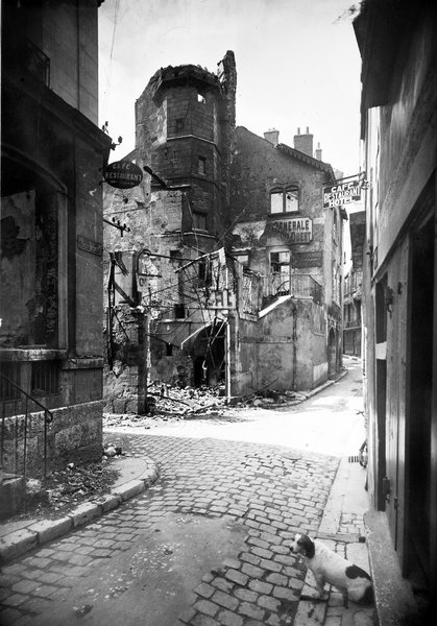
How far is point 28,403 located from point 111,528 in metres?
2.16

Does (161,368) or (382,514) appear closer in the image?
(382,514)

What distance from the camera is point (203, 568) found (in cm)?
384

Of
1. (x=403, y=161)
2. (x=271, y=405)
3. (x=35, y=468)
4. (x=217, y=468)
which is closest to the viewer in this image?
(x=403, y=161)

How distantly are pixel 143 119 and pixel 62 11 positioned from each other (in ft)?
72.9

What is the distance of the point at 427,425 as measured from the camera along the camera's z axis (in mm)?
2643

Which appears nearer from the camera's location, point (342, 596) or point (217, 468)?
point (342, 596)

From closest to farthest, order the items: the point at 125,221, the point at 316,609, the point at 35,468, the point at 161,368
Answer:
the point at 316,609
the point at 35,468
the point at 161,368
the point at 125,221

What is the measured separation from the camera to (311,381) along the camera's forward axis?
62.2ft

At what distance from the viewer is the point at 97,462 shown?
7.05m

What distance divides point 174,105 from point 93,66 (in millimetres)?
19451

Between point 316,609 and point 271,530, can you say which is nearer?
point 316,609

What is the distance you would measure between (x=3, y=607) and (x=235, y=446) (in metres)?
6.12

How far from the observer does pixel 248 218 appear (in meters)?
27.8

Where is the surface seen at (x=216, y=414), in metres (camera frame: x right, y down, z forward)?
(-0.07, 3.54, 13.43)

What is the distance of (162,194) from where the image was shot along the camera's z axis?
25422 mm

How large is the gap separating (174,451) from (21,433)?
153 inches

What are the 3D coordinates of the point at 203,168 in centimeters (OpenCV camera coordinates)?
(-97, -960, 2562)

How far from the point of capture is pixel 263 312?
18.9 meters

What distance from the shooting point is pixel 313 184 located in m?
26.6

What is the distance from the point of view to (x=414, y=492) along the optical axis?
2.70 meters

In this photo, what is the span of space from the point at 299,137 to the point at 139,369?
27.1 meters

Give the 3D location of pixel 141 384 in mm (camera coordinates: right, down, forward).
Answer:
(-2595, 2403, 12969)
